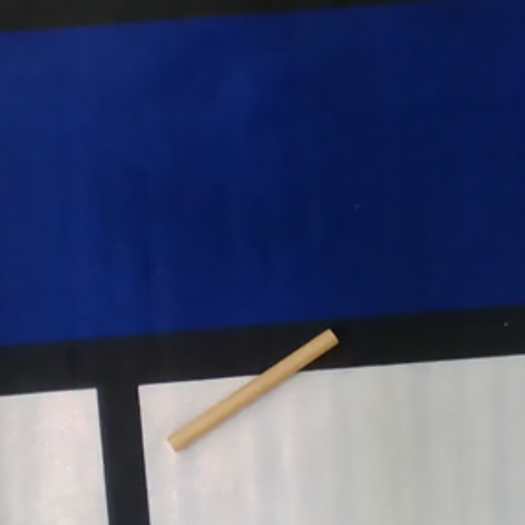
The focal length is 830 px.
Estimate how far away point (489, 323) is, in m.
0.430
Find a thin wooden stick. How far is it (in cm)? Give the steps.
Pixel: (321, 343)
Opposite edges: (172, 444), (334, 335)
Size in the image = √((334 - 172)² + (444 - 335)²) = 195 px
True size ≈ 9.9 cm
Distance from the camera = focal length × true size / size in the image = 830 × 9.9 / 195 = 42.1 cm
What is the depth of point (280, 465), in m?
0.428
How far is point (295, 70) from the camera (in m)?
0.428
